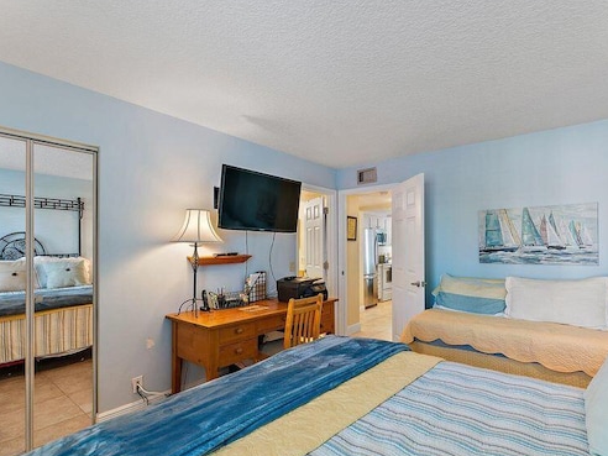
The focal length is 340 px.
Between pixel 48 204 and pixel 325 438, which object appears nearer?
pixel 325 438

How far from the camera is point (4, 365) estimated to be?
2.14 meters

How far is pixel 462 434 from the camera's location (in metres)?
1.03

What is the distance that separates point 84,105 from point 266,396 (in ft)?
7.70

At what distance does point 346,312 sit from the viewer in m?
4.55

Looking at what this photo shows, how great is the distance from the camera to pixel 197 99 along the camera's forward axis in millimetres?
2608

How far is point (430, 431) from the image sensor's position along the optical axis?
1.06 m

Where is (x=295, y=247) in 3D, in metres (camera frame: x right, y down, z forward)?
(-0.08, 0.25, 4.03)

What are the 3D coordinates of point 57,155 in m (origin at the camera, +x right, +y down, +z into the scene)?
(-1.64, -0.48, 2.40)

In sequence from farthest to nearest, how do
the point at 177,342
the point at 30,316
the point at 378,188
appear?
the point at 378,188, the point at 177,342, the point at 30,316

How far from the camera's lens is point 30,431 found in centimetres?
220

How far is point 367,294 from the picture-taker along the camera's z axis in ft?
22.7

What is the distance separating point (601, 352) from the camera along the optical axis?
212 centimetres

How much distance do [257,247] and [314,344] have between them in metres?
1.78

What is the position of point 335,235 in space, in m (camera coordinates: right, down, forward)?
(0.45, 0.11, 4.53)

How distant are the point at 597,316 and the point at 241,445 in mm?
2926

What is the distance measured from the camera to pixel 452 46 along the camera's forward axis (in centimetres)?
186

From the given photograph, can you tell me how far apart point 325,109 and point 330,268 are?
2.31m

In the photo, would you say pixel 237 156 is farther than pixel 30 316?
Yes

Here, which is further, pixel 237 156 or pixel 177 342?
pixel 237 156

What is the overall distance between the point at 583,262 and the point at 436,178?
1619 mm

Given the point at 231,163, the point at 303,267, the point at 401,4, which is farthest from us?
the point at 303,267

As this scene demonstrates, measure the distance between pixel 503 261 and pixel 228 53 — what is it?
307 centimetres
